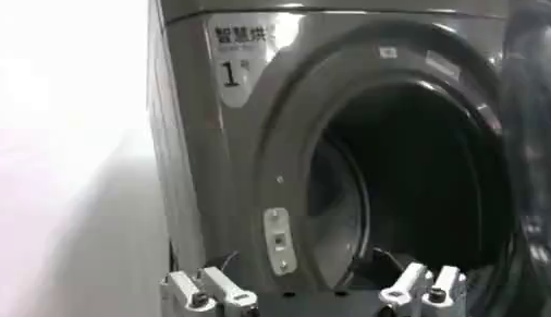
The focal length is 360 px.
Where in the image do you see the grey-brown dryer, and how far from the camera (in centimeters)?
[195, 157], 49.1 centimeters

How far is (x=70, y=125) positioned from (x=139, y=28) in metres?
0.44

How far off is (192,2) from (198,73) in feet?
0.31

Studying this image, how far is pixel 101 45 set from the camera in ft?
4.34

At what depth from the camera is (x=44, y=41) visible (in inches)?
48.91

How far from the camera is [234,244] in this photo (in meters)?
0.47

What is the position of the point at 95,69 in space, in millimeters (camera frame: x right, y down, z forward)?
(-634, -314, 1301)

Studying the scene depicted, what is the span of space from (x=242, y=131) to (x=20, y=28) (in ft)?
3.75

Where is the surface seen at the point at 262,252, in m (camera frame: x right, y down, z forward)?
(-0.016, 0.127, 0.482)

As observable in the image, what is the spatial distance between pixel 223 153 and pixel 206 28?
16.4 centimetres

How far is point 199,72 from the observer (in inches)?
19.23

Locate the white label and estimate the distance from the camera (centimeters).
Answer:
[236,52], 48.9 centimeters

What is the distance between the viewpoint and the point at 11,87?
1.18 metres

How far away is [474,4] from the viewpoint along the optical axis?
65.4 cm

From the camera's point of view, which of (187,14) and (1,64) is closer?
(187,14)

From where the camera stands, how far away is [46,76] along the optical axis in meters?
1.23

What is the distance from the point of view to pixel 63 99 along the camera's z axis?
124.1 centimetres

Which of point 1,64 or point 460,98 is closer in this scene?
point 460,98

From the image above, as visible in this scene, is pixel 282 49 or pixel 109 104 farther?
pixel 109 104
